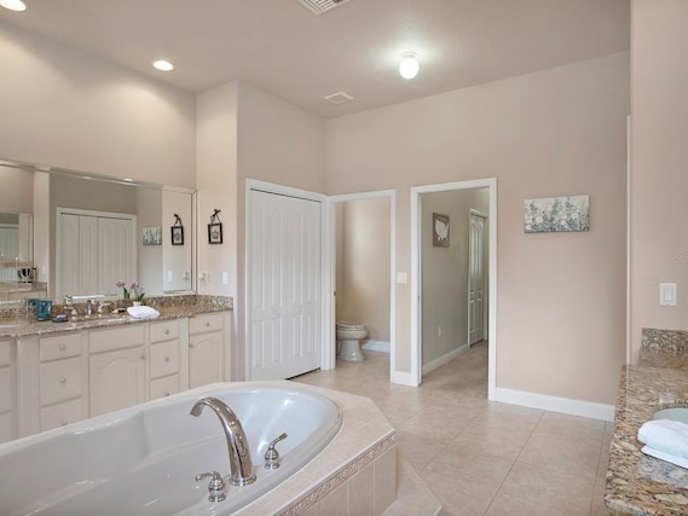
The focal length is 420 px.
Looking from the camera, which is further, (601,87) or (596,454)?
(601,87)

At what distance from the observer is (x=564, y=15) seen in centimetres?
271

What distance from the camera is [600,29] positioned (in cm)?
288

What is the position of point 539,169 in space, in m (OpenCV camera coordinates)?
(1.65, -0.74, 3.54)

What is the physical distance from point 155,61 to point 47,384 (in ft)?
8.29

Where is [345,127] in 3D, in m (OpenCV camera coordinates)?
(0.01, -1.46, 4.64)

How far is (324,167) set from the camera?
15.6 feet

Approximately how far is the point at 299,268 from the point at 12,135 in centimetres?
262

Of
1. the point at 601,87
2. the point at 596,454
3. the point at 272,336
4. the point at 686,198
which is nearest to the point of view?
the point at 686,198

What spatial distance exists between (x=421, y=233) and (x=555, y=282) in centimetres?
133

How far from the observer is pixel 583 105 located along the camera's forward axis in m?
3.37

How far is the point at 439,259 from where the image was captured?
5046 mm

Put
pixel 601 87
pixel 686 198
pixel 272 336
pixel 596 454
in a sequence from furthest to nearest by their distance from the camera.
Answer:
1. pixel 272 336
2. pixel 601 87
3. pixel 596 454
4. pixel 686 198

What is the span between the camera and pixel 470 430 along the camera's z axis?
10.1 ft

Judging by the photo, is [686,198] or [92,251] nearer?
[686,198]

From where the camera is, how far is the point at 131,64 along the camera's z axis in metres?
3.40

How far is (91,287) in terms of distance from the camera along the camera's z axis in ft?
10.9

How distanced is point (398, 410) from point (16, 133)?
3.53 m

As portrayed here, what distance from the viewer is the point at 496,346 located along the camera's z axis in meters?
3.73

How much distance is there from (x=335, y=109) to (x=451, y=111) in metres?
1.23

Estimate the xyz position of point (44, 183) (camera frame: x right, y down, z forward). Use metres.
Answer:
(-2.22, -0.56, 3.04)

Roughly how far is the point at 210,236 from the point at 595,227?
10.8 ft

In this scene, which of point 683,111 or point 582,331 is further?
point 582,331
